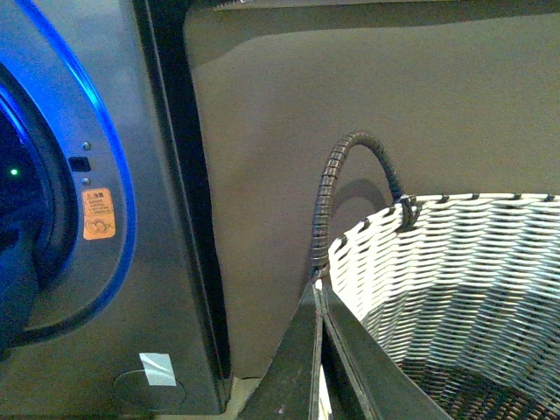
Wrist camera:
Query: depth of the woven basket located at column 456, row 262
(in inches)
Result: Approx. 15 inches
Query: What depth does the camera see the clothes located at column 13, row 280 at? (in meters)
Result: Approx. 0.37 meters
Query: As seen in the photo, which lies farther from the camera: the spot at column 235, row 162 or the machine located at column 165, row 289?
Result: The machine located at column 165, row 289
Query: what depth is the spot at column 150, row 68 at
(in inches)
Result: Approx. 12 inches
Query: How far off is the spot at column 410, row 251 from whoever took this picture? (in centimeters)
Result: Approx. 36 centimeters
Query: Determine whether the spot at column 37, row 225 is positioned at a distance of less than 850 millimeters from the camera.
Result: Yes
